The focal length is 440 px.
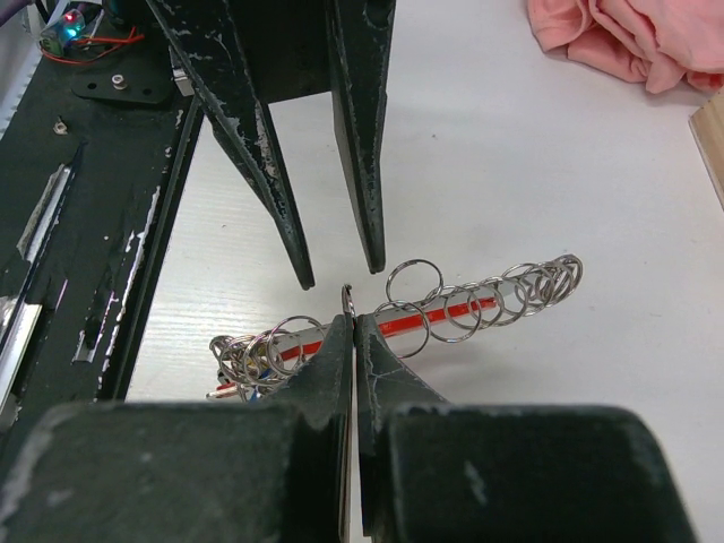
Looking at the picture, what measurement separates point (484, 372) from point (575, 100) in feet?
0.82

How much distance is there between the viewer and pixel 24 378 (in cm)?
24.1

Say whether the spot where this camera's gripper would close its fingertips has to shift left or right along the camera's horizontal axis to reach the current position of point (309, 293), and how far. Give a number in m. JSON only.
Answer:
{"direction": "left", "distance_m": 0.031}

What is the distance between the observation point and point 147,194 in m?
0.29

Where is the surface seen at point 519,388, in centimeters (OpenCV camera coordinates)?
(9.5, 6.9, 26.3)

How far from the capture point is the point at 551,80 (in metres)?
0.37

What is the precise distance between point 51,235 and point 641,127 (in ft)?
1.46

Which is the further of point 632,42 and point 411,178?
point 632,42

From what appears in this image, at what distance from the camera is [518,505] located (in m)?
0.03

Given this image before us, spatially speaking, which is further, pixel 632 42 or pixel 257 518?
pixel 632 42

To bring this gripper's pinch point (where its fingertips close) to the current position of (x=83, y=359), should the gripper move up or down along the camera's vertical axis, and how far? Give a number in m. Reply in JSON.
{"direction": "down", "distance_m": 0.032}

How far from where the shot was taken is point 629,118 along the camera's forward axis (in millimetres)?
361

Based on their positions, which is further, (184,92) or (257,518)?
(184,92)

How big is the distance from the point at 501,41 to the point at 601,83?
93mm

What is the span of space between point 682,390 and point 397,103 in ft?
0.92

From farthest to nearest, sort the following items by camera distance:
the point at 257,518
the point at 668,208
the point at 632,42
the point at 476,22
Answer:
the point at 476,22, the point at 632,42, the point at 668,208, the point at 257,518

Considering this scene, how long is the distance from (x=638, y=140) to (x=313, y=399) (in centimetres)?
38.1

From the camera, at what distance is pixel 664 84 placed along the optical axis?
357 millimetres

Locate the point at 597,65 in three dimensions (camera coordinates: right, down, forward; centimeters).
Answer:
(20.3, -17.8, 37.5)

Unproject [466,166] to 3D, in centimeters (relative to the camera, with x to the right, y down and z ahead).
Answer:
(7.8, -7.9, 32.8)

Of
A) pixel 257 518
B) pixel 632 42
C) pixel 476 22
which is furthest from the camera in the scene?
pixel 476 22

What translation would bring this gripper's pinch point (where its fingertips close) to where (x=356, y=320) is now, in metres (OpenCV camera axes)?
(0.000, -0.002, -0.012)

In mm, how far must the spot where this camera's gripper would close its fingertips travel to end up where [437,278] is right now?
148

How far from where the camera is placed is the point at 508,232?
12.10 inches

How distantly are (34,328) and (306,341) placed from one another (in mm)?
190

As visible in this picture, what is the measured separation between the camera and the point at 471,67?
37.1 centimetres

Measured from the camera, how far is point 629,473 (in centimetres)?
3.1
